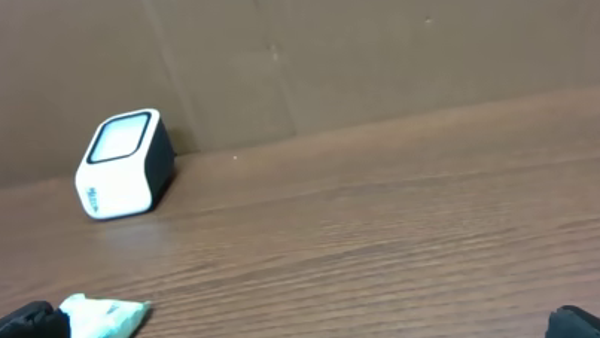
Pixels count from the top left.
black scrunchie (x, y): not visible
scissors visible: nope
pixel of the scanner: [124, 164]
